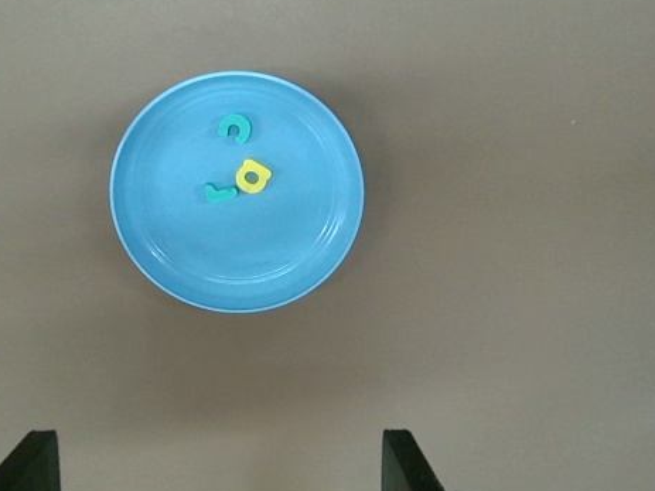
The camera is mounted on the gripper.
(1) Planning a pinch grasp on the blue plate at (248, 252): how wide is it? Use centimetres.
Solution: 19.6 centimetres.
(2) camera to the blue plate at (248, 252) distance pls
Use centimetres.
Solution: 46.1 centimetres.
